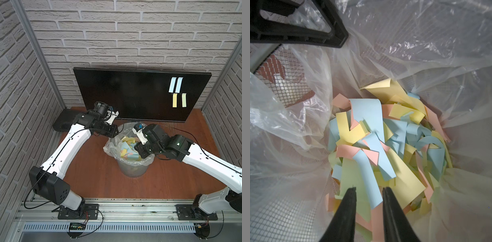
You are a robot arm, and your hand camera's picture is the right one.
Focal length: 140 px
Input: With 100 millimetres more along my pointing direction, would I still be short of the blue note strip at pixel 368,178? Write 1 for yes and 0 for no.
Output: 0
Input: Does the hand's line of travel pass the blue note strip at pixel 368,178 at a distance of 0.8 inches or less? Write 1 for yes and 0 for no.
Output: 0
